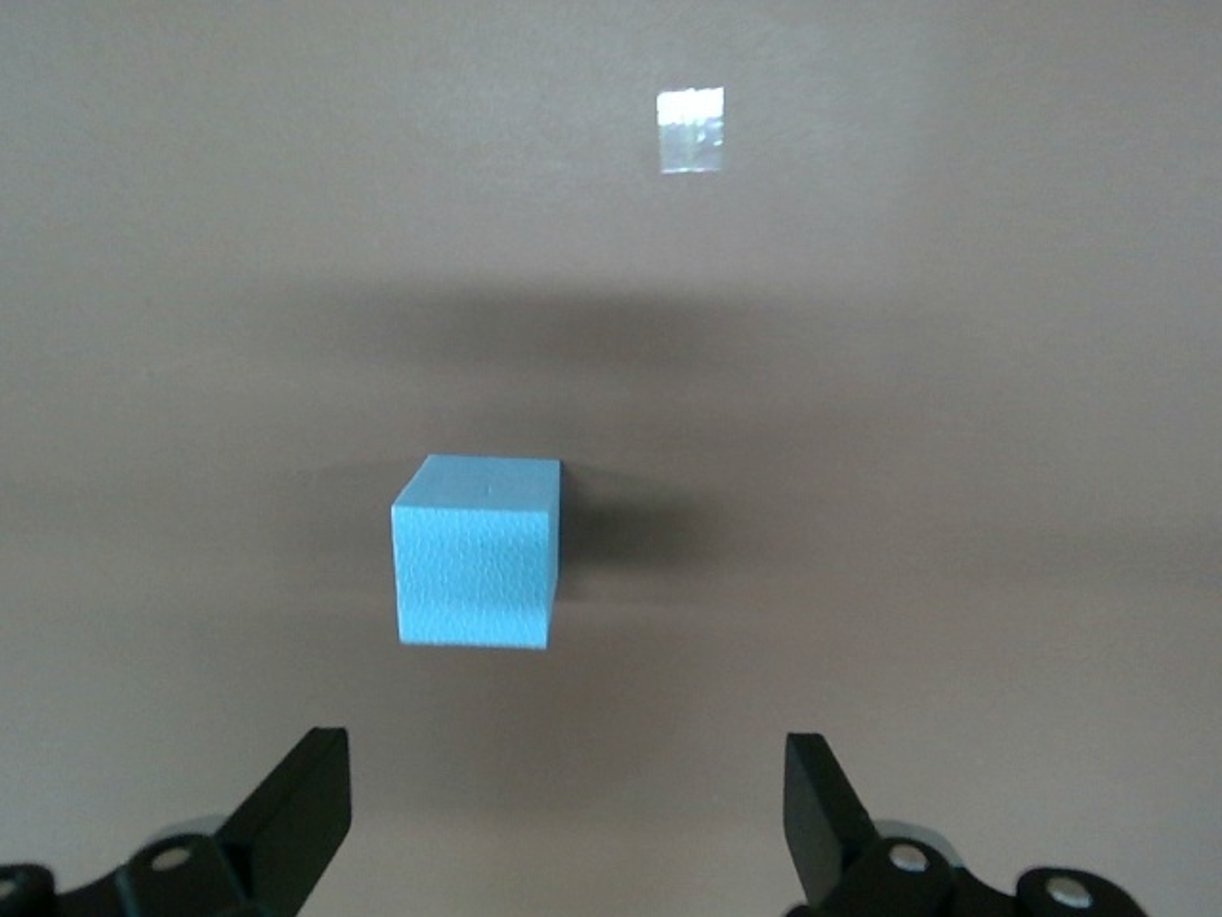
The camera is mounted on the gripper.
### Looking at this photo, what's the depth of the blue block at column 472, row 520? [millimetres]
Approx. 281mm

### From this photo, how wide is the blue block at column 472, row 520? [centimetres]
Approx. 6.2cm

